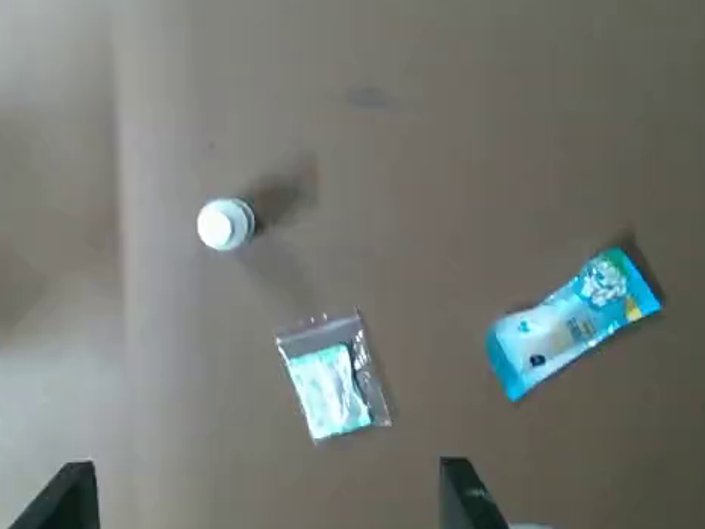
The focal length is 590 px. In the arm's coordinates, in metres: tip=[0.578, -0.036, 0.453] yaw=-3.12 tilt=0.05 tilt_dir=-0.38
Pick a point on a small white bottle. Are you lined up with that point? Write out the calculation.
Small white bottle: pixel (227, 219)
Going straight down, the gripper lands at: (316, 270)
Error right in the picture ≈ -0.073 m
Error up in the picture ≈ 0.055 m
Picture right, in the arm's axes = (cos(yaw), sin(yaw)) = (cos(-3.12), sin(-3.12)) = (-1.000, -0.022)
Picture up, in the arm's axes = (-sin(yaw), cos(yaw)) = (0.022, -1.000)
Move = error right * picture right + error up * picture up = -0.073 * (-1.000, -0.022) + 0.055 * (0.022, -1.000) = (0.074, -0.053) m
Target = tip + move = (0.578, -0.036) + (0.074, -0.053) = (0.652, -0.089) m
Length of the move = sqrt(0.074^2 + (-0.053)^2) = 0.091 m
Lined up (within 0.02 m)? 0.091 >= 0.02, so no
